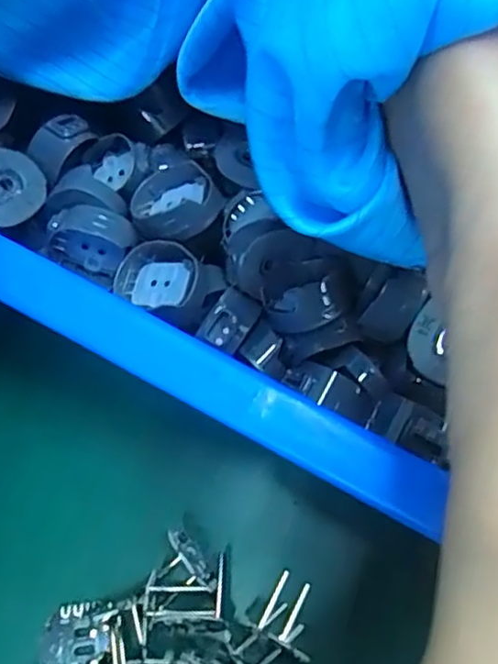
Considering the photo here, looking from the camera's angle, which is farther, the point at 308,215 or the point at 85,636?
the point at 85,636

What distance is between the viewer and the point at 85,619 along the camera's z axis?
223 millimetres

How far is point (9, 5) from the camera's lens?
0.616ft

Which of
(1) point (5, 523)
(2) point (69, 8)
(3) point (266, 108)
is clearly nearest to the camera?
(3) point (266, 108)

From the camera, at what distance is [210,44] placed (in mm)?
189

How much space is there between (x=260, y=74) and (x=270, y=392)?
0.081 m

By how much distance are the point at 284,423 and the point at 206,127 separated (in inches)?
4.99

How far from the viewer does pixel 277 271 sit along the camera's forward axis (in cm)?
20.6

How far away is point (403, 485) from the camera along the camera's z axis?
0.517ft

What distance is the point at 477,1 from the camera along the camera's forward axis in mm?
97

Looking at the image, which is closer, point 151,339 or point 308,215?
point 308,215

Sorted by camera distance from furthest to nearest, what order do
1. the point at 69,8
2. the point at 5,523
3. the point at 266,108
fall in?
the point at 5,523, the point at 69,8, the point at 266,108

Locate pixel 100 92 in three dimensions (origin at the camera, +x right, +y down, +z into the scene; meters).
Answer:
(-0.050, -0.082, 0.213)

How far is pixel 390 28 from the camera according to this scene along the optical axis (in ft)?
0.321

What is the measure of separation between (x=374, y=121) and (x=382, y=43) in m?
0.037

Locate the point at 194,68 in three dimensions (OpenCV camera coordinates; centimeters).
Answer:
(-1.7, -8.5, 19.7)

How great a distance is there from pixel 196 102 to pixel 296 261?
63 mm

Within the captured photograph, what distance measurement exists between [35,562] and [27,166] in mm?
137

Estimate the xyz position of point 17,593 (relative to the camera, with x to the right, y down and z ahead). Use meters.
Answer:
(-0.077, 0.088, 0.232)

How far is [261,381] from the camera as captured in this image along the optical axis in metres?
0.168

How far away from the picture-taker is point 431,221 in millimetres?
116

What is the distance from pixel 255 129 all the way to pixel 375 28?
0.115ft

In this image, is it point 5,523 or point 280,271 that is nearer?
point 280,271
